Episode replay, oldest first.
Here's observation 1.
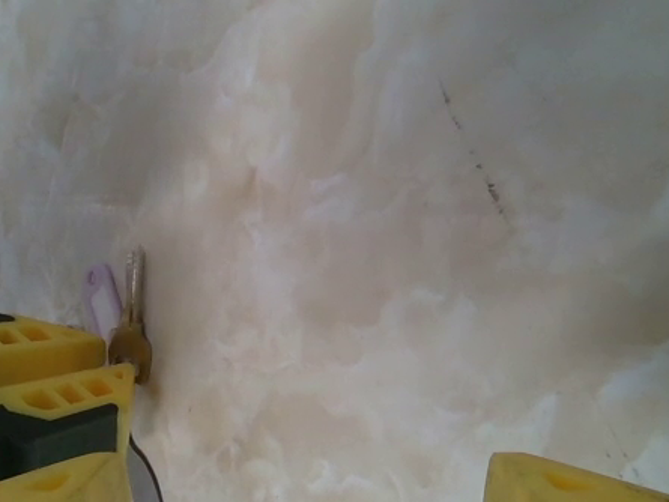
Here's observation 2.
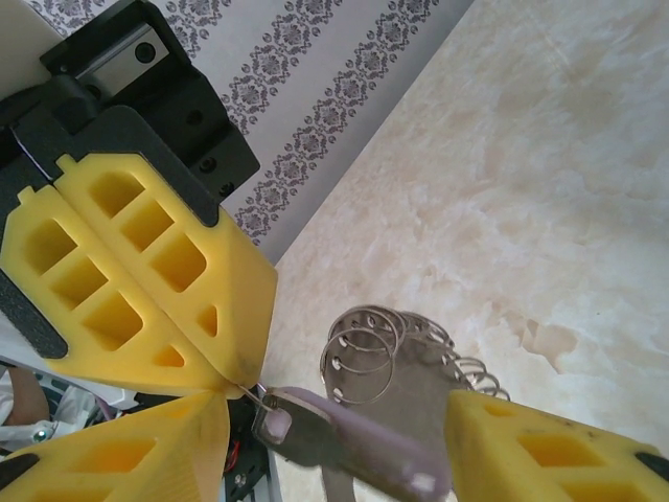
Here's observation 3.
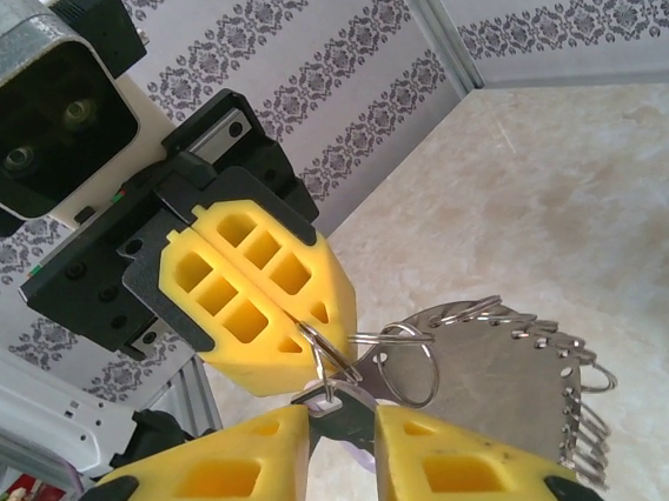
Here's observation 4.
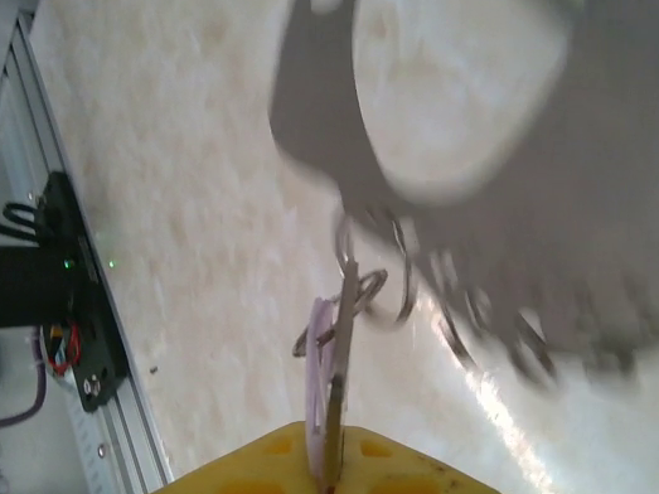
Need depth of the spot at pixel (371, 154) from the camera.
19.8 cm
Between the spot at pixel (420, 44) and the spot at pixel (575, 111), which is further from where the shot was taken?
the spot at pixel (420, 44)
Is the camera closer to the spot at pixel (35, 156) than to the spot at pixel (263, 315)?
no
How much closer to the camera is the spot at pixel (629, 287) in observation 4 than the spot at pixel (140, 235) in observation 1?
9.1 cm
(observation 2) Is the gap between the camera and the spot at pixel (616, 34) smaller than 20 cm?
no
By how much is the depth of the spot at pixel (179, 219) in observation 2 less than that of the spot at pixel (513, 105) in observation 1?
2.9 cm
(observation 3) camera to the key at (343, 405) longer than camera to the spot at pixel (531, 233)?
no
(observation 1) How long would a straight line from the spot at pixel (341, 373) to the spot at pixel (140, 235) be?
11.1 cm
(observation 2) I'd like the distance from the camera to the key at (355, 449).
9.3 cm
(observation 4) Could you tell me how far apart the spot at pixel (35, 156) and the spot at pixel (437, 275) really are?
44.3 cm
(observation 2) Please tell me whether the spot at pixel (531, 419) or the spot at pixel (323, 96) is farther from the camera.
the spot at pixel (323, 96)
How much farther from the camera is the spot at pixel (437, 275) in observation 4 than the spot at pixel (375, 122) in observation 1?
2.9 cm
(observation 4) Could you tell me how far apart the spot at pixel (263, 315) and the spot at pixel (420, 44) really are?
13.8 cm
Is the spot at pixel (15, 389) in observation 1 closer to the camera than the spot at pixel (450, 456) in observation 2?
no
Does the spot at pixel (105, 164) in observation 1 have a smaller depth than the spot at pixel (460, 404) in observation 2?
no
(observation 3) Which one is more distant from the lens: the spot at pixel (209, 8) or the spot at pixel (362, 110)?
the spot at pixel (362, 110)
